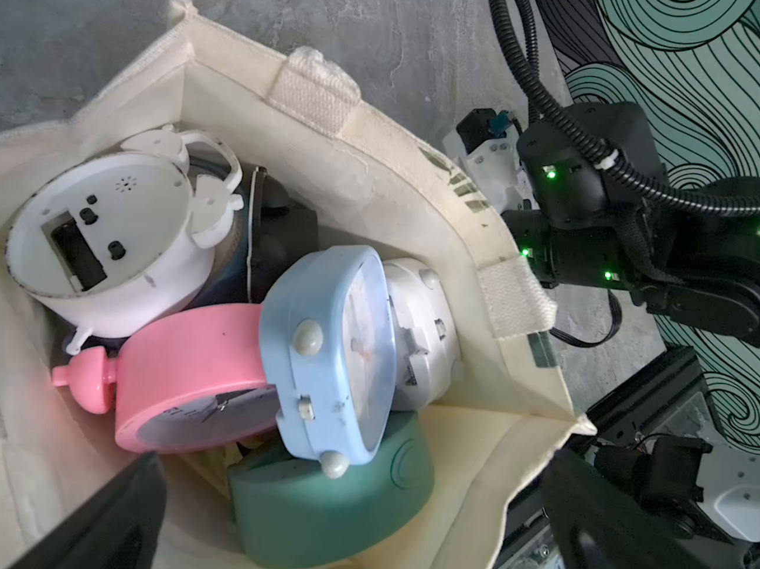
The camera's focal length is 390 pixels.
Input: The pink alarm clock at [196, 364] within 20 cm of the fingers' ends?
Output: Yes.
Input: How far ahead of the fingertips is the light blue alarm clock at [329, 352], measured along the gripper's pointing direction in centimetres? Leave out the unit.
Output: 6.7
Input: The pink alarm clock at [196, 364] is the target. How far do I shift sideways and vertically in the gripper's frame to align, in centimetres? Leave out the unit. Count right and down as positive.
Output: (-7.4, 4.4)
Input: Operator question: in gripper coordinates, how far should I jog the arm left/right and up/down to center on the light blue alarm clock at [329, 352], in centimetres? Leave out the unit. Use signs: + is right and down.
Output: (-1.1, 2.8)
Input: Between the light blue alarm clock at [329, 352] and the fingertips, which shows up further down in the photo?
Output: The fingertips.
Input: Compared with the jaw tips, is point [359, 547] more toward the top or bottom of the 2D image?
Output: Bottom.
